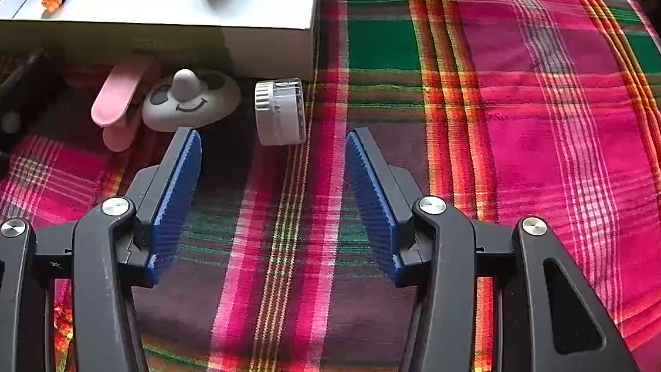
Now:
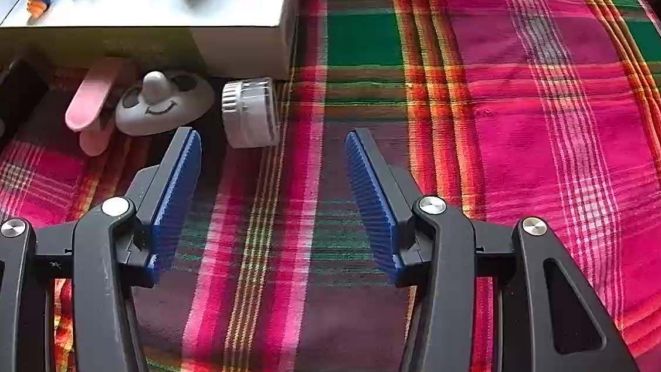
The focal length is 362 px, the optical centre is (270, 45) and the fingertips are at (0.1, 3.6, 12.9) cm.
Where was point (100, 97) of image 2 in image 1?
[127, 93]
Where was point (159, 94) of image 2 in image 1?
[190, 92]
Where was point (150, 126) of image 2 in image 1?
[179, 122]
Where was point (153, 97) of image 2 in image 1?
[184, 95]
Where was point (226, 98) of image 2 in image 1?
[258, 96]
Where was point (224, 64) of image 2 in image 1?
[251, 64]
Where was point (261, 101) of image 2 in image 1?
[293, 101]
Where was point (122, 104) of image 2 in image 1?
[150, 100]
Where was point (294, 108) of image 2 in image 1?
[318, 108]
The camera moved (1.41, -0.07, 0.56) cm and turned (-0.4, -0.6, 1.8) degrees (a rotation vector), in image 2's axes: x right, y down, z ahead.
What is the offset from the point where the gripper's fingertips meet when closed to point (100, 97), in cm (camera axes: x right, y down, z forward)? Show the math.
In image 1: (127, 93)
Lens distortion: too large to triangulate
Estimated depth ≈ 14.5 cm
Right of the camera ≈ -7.4 cm
Down from the camera ≈ 2.3 cm
Offset = (right, down, depth) - fingertips = (-7.4, 2.3, 14.5) - (0.1, 3.6, 12.9) = (-7.5, -1.3, 1.6) cm
Is that point where the fingertips would close? no
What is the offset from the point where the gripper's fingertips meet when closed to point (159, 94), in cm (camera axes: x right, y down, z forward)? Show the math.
In image 1: (190, 92)
Lens distortion: small
With the camera's turn undone = (190, 92) rotated by (0.4, 0.6, -1.8) degrees = (196, 92)
Parallax in x = 196 - 159 = 37 px
Pixels from centre = 196 - 270 = -74 px
Depth = (focal length · move right - pixels from centre · move ahead) / parallax = (362 · 1.41 - (-74) · 0.56) / 37 = (510.42 - (-41.44)) / 37 = 551.86 / 37 = 14.9 cm
Right of the camera ≈ -4.7 cm
Down from the camera ≈ 2.1 cm
Offset = (right, down, depth) - fingertips = (-4.7, 2.1, 14.9) - (0.1, 3.6, 12.9) = (-4.8, -1.5, 2.0) cm
Is that point where the fingertips would close? no
